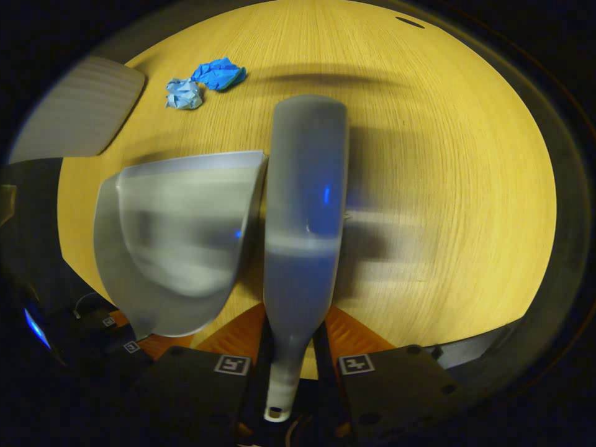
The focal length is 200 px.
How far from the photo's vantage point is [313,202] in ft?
0.268

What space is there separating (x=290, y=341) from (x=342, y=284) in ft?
0.196

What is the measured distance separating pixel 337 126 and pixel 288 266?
2.89 inches

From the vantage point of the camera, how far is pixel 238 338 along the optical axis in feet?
0.272

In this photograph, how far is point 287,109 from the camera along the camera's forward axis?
80 mm

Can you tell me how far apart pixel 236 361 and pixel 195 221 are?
122mm

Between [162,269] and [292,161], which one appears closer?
[292,161]

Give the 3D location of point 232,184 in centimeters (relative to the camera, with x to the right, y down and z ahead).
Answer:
(-4.6, -3.3, 13.9)

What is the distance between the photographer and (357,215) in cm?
12.7

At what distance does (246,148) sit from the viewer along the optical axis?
13.6 centimetres

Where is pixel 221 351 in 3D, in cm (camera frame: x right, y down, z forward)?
(-3.4, 6.5, 7.1)

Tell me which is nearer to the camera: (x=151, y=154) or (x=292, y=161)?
(x=292, y=161)

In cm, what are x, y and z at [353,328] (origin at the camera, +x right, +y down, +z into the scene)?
(3.1, 6.2, 9.2)

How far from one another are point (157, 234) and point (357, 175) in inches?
6.88

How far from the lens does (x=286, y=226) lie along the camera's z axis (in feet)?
0.279

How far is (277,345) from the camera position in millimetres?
95

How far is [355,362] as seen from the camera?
0.203ft

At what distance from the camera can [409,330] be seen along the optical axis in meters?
0.132

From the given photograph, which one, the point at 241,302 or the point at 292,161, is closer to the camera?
the point at 292,161

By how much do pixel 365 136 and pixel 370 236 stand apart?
2.94 inches

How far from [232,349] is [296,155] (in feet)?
0.333
